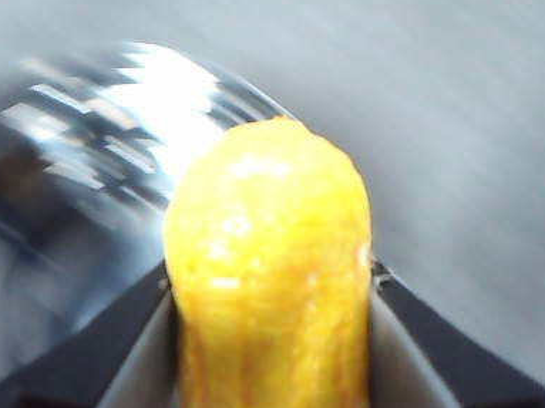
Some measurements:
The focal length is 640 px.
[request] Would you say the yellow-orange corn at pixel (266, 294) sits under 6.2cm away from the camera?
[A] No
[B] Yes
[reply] [A] No
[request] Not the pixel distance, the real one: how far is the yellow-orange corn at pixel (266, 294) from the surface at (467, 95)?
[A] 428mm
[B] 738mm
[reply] [A] 428mm
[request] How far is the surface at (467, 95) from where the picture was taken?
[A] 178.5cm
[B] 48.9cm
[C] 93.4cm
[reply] [B] 48.9cm
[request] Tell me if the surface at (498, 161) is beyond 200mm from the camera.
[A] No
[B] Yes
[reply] [B] Yes
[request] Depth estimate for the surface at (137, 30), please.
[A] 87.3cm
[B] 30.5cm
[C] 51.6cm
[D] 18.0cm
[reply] [C] 51.6cm
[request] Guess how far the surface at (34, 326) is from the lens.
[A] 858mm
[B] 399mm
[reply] [B] 399mm
